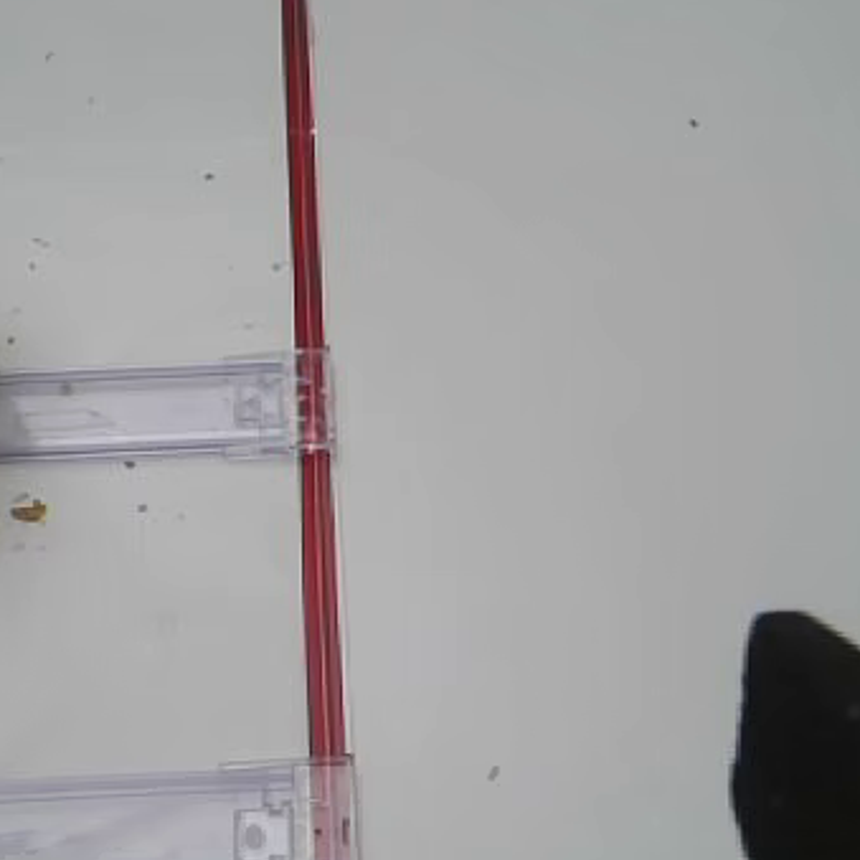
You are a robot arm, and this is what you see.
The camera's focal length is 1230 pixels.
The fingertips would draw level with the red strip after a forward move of 19.2 cm.
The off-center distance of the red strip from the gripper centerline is 0.3 cm to the right.
